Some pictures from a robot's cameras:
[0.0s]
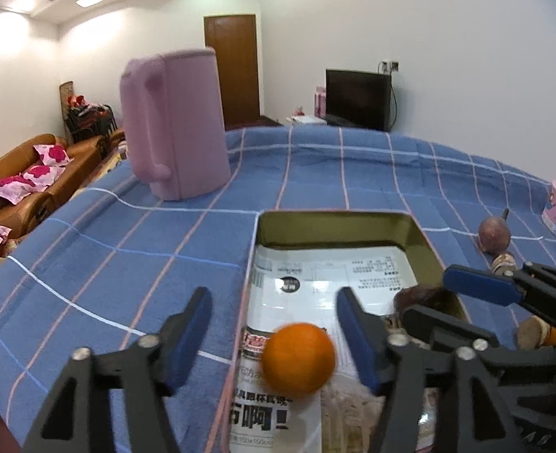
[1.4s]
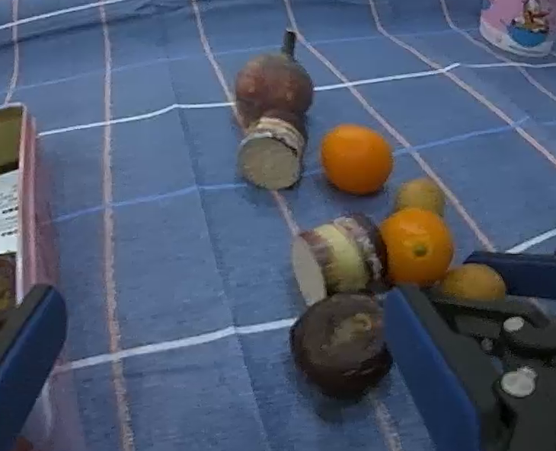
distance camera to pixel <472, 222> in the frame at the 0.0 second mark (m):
0.283
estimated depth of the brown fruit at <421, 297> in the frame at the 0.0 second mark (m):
0.152
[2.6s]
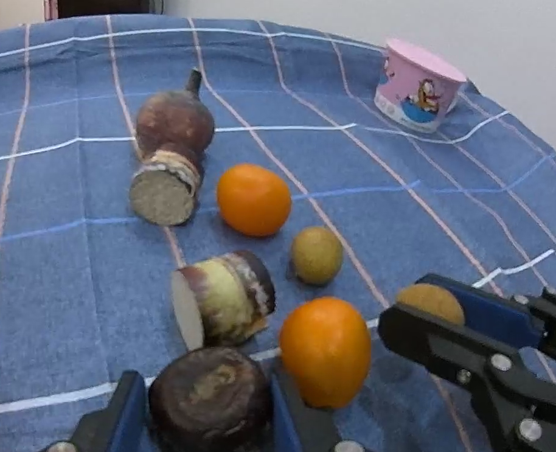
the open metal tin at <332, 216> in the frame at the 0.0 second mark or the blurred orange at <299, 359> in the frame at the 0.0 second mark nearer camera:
blurred orange
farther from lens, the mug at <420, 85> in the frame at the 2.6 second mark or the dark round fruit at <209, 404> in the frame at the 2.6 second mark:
mug
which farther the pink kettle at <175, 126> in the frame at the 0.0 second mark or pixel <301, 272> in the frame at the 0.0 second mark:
pink kettle at <175, 126> in the frame at the 0.0 second mark
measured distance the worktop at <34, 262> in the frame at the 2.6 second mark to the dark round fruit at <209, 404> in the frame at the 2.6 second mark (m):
0.110
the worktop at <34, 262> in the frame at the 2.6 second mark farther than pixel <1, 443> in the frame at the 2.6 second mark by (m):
0.062
